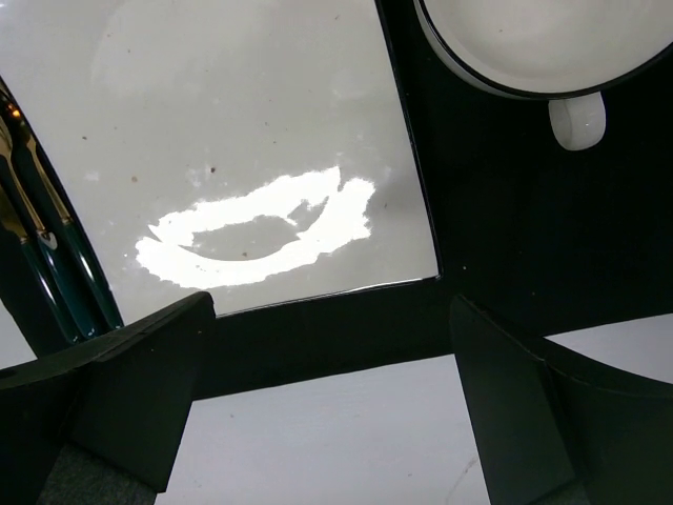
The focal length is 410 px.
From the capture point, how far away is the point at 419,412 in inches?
11.15

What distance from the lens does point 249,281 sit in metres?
0.253

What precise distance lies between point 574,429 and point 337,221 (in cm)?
17.3

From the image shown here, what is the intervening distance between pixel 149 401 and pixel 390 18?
0.612 ft

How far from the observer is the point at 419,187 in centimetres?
20.9

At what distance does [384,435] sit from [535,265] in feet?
0.537

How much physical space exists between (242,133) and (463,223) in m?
0.130

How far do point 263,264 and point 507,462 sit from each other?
0.181m

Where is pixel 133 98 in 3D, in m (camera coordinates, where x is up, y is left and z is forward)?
(0.085, 0.120, 0.230)

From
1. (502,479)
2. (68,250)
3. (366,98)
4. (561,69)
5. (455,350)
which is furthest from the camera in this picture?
(68,250)

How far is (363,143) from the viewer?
0.210 metres

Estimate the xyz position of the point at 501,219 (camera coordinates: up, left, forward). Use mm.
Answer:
(16, -82, 217)

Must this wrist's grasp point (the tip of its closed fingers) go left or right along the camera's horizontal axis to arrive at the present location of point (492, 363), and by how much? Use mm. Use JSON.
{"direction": "right", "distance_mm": 43}

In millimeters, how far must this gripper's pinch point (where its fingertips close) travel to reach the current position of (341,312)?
109

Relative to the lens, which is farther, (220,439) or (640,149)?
(220,439)

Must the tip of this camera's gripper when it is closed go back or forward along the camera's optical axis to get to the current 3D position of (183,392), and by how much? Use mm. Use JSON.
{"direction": "back", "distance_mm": 24}

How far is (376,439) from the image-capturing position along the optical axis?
0.981 ft

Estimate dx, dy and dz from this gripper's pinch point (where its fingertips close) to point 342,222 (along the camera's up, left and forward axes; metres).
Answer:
(0.034, -0.004, 0.078)

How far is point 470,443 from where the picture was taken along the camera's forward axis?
0.931 ft

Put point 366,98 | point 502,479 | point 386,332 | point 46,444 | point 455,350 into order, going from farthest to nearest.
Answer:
1. point 386,332
2. point 366,98
3. point 455,350
4. point 502,479
5. point 46,444

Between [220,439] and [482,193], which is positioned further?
[220,439]

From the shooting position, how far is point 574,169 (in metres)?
0.202

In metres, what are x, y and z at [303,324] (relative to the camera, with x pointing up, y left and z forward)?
(-0.048, 0.027, 0.266)

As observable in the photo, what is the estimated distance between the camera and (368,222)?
222 millimetres

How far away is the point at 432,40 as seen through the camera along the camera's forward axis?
16.8 cm

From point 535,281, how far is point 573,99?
103 mm
